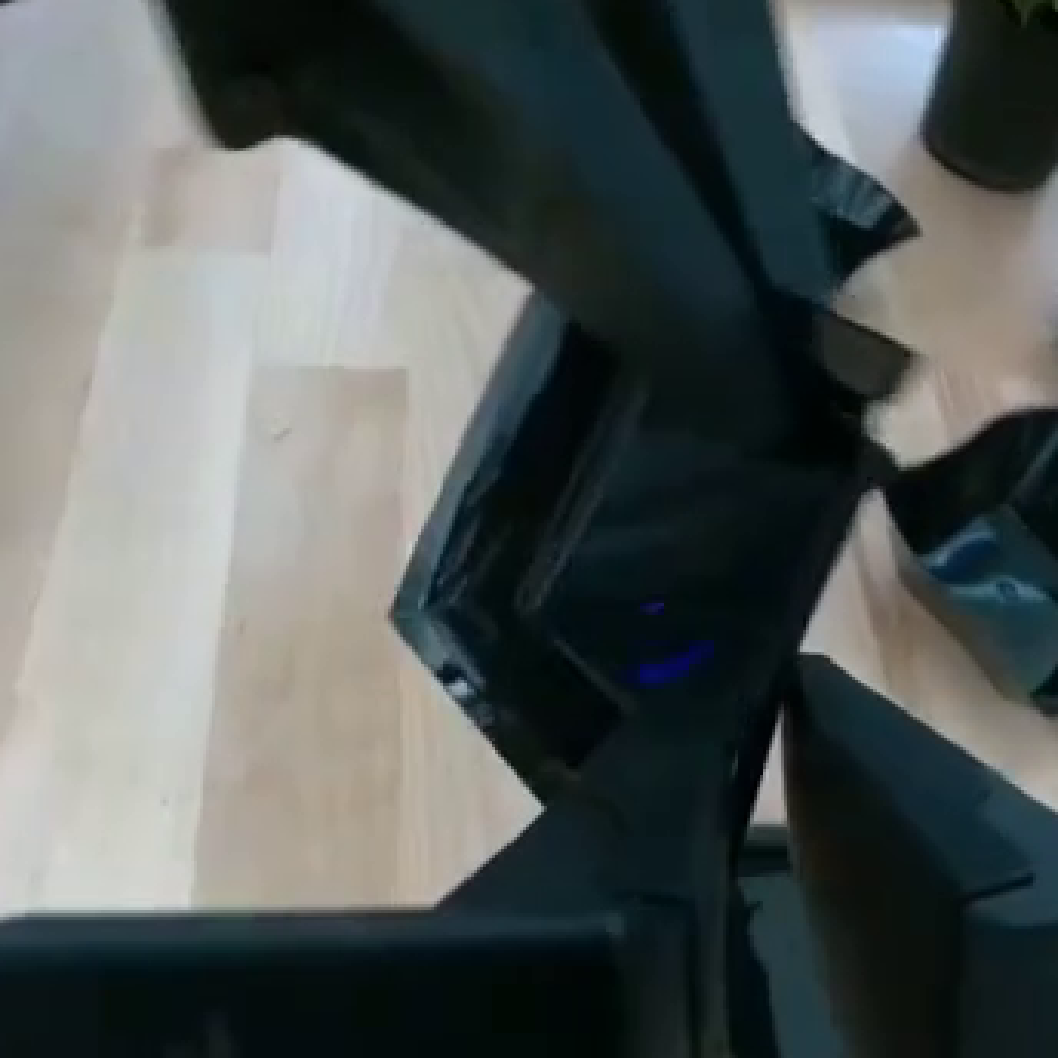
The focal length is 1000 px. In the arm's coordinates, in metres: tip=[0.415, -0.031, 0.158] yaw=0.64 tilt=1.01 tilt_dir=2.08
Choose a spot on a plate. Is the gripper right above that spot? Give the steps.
Plate: pixel (576, 567)
Spot straight below the gripper: (564, 990)
Gap right in the picture: about -0.018 m
Gap up in the picture: about 0.014 m
Picture right, in the arm's axes = (cos(yaw), sin(yaw)) = (cos(0.64), sin(0.64)) = (0.802, 0.597)
Picture up, in the arm's axes = (-sin(yaw), cos(yaw)) = (-0.597, 0.802)
Move = gap right * picture right + gap up * picture up = -0.018 * (0.802, 0.597) + 0.014 * (-0.597, 0.802) = (-0.023, 0.000) m
Target = tip + move = (0.415, -0.031) + (-0.023, 0.000) = (0.392, -0.031) m
Length of the move = sqrt((-0.023)^2 + 0.000^2) = 0.023 m
Lined up (within 0.02 m)? 0.023 >= 0.02, so no
